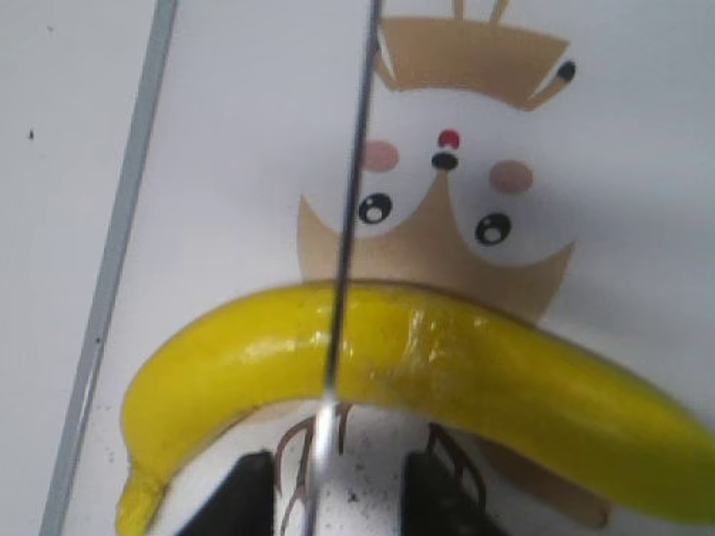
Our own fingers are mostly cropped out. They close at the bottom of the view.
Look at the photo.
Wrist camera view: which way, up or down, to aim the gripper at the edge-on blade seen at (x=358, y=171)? Go up.
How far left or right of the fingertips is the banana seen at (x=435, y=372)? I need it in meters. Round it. 0.03m to the right, more or less.
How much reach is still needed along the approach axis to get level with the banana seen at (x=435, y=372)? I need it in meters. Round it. 0.07m from the fingertips.
